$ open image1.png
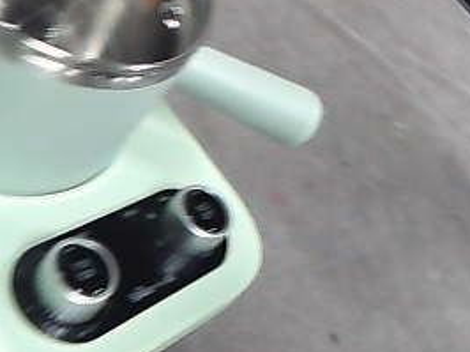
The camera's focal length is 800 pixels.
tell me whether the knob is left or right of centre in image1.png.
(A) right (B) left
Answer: (B)
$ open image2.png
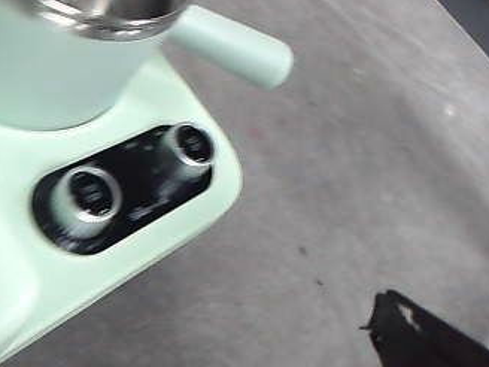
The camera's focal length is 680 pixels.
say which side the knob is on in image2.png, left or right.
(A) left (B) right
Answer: (A)
